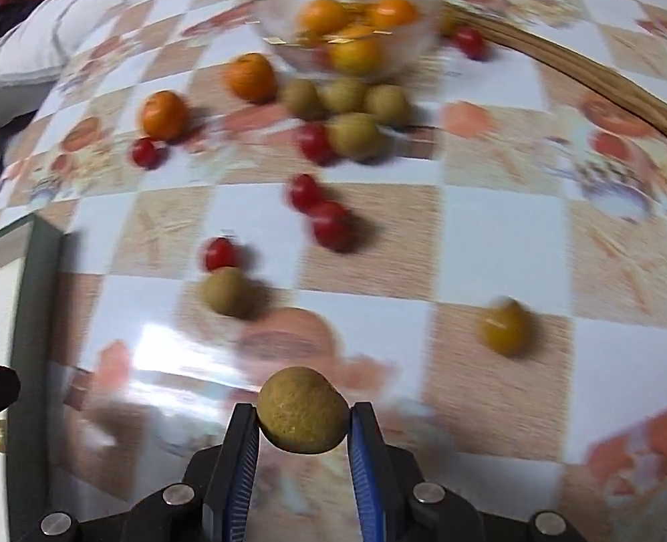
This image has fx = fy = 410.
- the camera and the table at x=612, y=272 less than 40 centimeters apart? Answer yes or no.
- yes
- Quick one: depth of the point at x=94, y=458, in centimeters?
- 18.4 centimeters
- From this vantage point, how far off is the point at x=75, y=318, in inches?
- 9.0 inches
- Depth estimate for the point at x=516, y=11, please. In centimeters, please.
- 25.6 centimeters
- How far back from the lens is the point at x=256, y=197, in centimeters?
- 22.9 centimeters
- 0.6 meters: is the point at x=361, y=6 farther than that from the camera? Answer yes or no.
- no
